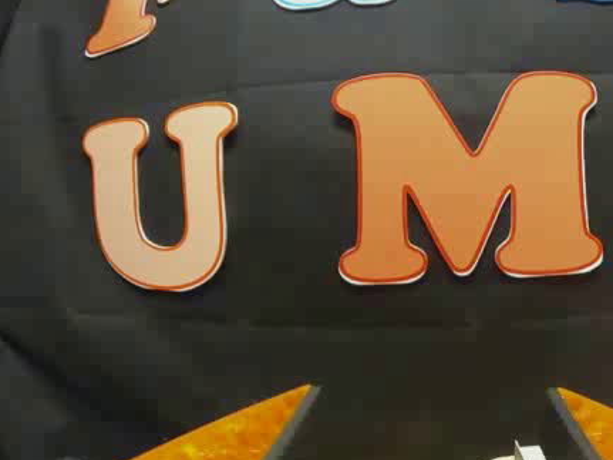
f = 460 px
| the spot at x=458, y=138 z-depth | 57.0 cm |
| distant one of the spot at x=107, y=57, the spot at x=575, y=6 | the spot at x=107, y=57 |
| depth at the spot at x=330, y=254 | 64.1 cm |
